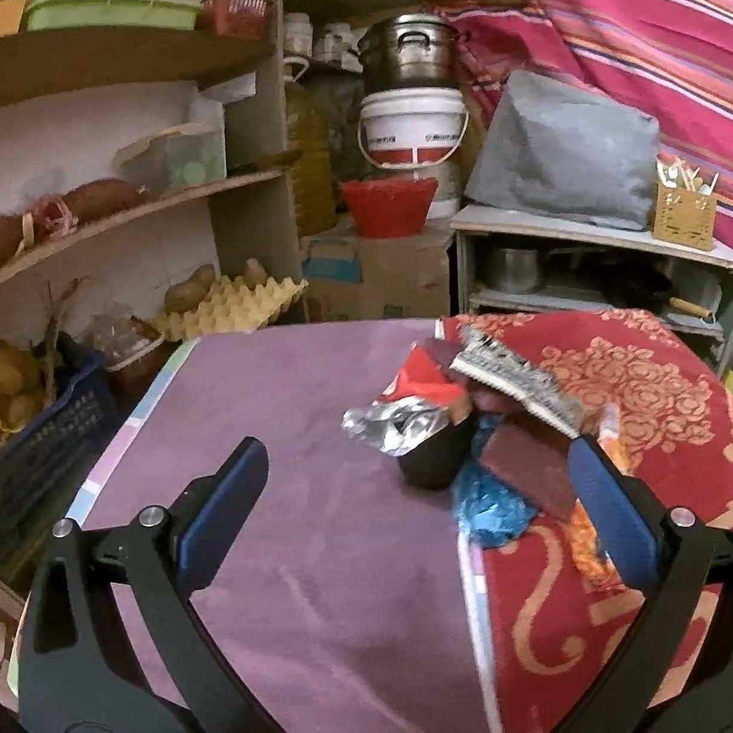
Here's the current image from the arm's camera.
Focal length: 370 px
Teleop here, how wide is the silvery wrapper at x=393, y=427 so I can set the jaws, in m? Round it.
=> 0.03 meters
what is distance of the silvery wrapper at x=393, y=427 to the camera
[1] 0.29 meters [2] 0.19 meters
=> 2
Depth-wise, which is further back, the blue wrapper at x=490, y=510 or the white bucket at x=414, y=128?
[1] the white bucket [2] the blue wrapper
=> 1
